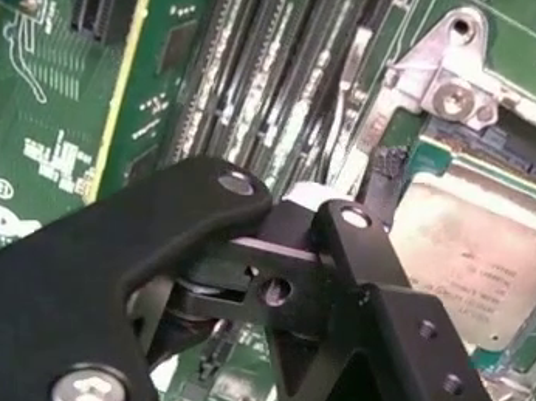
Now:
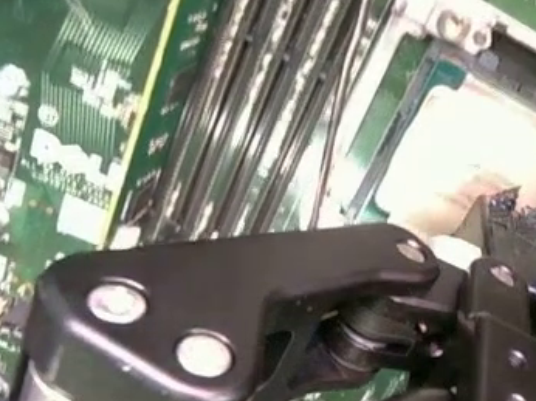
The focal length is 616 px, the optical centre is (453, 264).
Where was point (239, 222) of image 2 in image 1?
hidden
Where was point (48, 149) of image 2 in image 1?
[5, 223]
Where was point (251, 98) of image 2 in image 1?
hidden
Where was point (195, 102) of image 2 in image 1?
hidden
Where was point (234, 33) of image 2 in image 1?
[203, 104]
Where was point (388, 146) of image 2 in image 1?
hidden
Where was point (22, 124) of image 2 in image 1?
out of view
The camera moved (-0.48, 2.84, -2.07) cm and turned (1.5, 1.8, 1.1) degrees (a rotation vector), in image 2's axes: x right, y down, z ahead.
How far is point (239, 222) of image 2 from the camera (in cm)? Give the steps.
Match in image 1: hidden, so can't triangulate
Depth: about 18.1 cm
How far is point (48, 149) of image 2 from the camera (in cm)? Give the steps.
Match in image 1: (5, 223)
Lens distortion: too large to triangulate
Depth: about 17.2 cm
